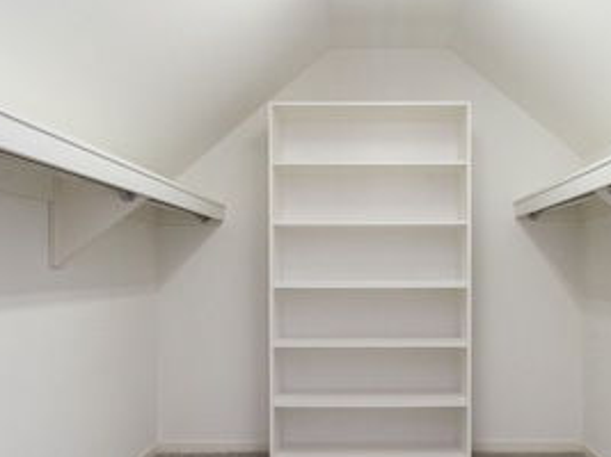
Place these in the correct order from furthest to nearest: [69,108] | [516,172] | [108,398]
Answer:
[516,172] → [108,398] → [69,108]

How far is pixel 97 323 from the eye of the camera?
9.77 feet

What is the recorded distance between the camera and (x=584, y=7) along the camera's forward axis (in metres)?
2.27

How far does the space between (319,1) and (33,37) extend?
4.97 feet

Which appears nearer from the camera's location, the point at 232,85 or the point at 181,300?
the point at 232,85

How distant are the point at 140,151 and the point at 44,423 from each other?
125 cm

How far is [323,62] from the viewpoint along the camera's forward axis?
375cm

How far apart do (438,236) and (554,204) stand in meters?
0.83

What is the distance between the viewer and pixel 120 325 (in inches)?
127

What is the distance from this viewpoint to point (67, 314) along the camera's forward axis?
2.71 m

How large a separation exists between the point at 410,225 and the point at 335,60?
1.12 metres

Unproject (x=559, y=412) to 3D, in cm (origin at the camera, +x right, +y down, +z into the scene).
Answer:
(142, 103, 350)

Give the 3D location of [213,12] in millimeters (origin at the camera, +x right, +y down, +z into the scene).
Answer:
(-320, -781, 2472)

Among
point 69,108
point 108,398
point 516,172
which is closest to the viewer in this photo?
point 69,108

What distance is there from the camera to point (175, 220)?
12.4 ft

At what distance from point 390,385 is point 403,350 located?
0.67 ft

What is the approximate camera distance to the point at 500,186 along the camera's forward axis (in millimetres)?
3629

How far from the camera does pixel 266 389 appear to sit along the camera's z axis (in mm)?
3669

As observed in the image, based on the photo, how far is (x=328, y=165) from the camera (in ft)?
10.8

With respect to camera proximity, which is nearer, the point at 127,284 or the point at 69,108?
the point at 69,108

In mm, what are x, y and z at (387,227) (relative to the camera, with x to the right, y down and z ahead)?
(461, -1, 3545)

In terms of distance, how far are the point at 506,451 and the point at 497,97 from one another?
1.98 m

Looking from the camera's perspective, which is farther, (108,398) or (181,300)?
(181,300)
